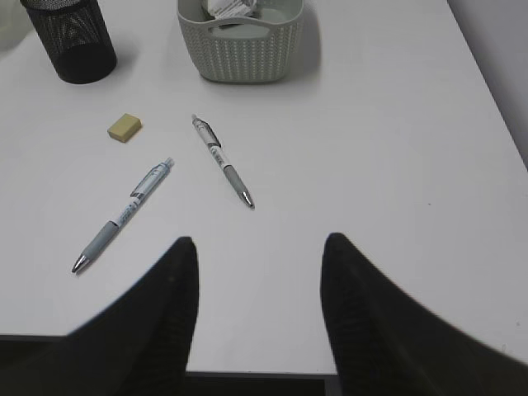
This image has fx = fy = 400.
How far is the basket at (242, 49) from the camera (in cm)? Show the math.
True size ≈ 13.3 cm
Opposite edges: (185, 41), (299, 41)
Size in pixels = 299 − 185 = 114 px
Distance from the camera = focal length × true size ÷ size in pixels = 400 × 13.3 ÷ 114 = 46.7 cm
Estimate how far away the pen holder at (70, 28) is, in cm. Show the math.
True size ≈ 7.6 cm
Opposite edges: (45, 47), (102, 18)
Size in pixels = √((102 − 45)² + (47 − 18)²) = 64 px
Distance from the camera = focal length × true size ÷ size in pixels = 400 × 7.6 ÷ 64 = 47.5 cm
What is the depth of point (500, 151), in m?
0.45
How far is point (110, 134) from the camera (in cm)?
45.5
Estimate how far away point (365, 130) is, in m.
0.47
